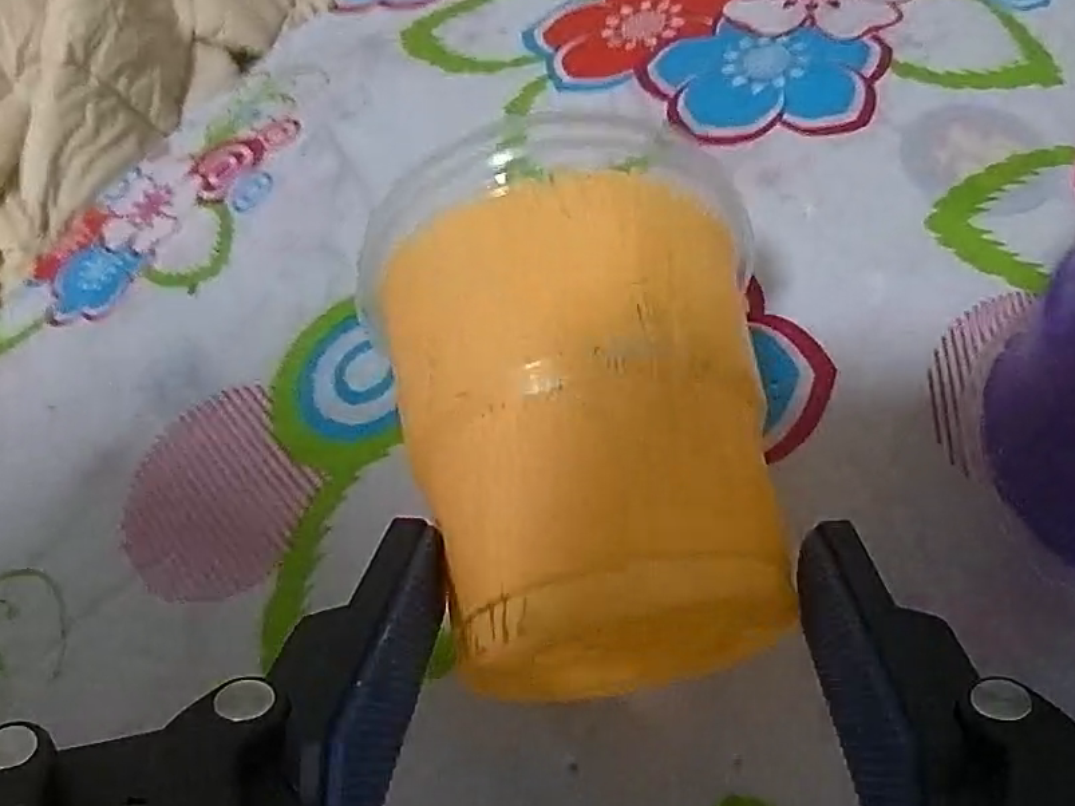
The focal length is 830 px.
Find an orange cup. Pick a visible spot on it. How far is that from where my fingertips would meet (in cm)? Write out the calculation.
Where the fingertips would meet: pixel (627, 558), depth ~ 12.9 cm
Orange cup: pixel (556, 276), depth ~ 12.4 cm
Forward = object depth - fingertip depth = 12.4 - 12.9 = -0.5 cm
Right of the fingertips ~ -1.1 cm
Down from the fingertips ~ -4.5 cm
Total distance = sqrt(forward**2 + right**2 + down**2) = sqrt((-0.5)**2 + (-1.1)**2 + (-4.5)**2) = 4.7 cm
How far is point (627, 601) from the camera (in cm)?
10.3
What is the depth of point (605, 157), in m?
0.14
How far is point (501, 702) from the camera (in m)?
0.15
